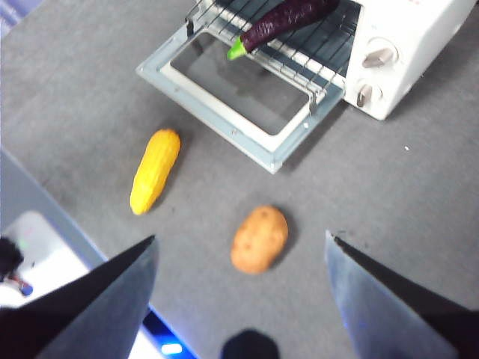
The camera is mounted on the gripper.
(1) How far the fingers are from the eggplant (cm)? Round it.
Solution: It measures 40 cm.
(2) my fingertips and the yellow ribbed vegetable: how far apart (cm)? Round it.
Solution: About 38 cm straight-line.
